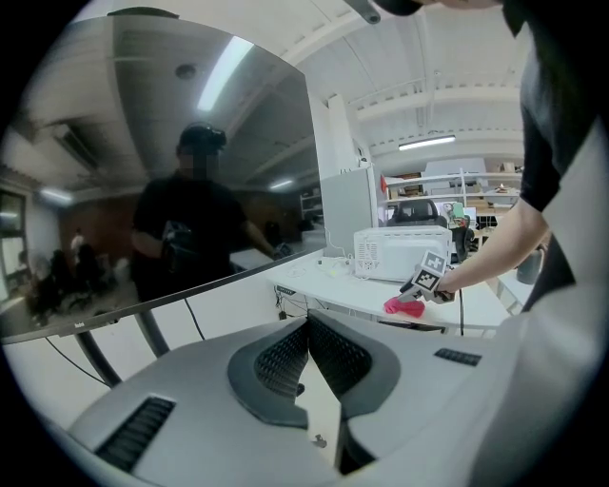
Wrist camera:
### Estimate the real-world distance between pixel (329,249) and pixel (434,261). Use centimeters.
They're about 109.9 centimeters apart.

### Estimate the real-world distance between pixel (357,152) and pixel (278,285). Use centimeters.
They're about 210.6 centimeters apart.

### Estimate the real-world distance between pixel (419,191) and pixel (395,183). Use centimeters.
They're about 73.5 centimeters apart.

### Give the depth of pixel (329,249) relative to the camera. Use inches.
The camera is 55.6 inches from pixel (329,249).

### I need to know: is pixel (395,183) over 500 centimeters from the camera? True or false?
false

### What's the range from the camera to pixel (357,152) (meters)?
The camera is 1.861 meters from pixel (357,152).

